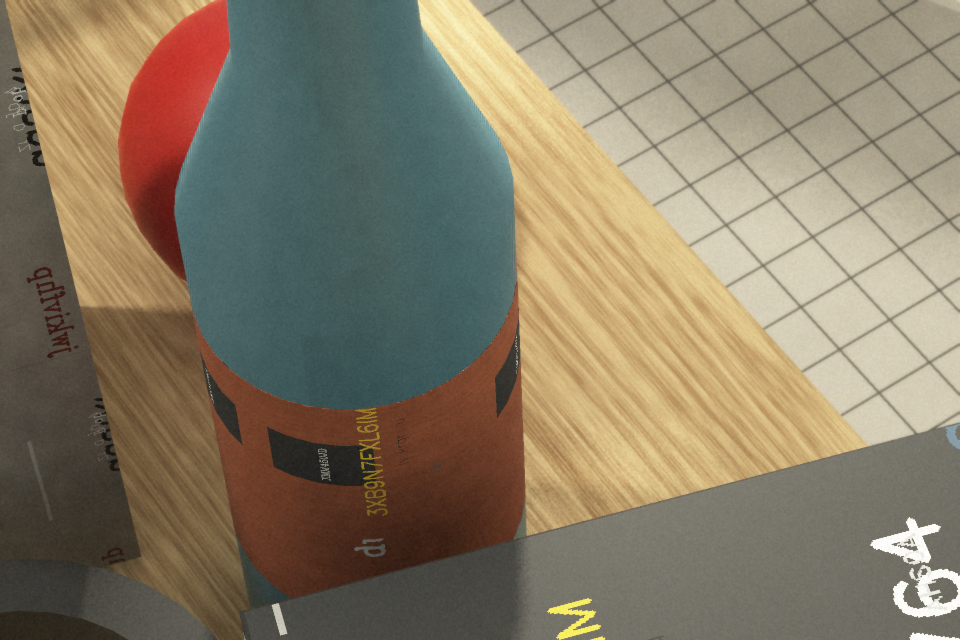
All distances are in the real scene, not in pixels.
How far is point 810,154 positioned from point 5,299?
128.4cm

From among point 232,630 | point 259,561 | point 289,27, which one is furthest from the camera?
point 232,630

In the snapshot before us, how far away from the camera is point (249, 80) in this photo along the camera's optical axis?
1.577 feet

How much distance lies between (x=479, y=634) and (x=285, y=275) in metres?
0.074

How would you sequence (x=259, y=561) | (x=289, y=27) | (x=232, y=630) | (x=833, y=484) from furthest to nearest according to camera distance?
(x=232, y=630) > (x=259, y=561) > (x=833, y=484) > (x=289, y=27)

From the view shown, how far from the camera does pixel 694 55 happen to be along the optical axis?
185.1 centimetres

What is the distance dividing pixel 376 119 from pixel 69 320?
0.109m

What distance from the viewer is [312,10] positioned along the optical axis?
1.508 feet

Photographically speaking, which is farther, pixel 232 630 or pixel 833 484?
pixel 232 630

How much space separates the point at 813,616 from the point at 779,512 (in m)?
0.022

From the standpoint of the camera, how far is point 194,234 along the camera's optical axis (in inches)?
20.12

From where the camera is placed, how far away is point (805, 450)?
2.138 ft

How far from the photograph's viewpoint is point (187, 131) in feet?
2.070

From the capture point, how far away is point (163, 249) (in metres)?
0.648

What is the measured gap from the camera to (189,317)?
67.8 cm

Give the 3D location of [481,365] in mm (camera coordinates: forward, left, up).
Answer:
(532, 0, -8)

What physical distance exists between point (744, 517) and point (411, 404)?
0.209 feet

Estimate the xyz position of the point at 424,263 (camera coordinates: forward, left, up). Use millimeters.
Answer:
(501, 9, 10)

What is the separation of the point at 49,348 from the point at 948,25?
4.442ft

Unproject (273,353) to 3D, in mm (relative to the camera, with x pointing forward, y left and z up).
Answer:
(514, 36, -6)

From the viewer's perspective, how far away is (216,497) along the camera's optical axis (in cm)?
65.0

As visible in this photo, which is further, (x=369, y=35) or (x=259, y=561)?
(x=259, y=561)
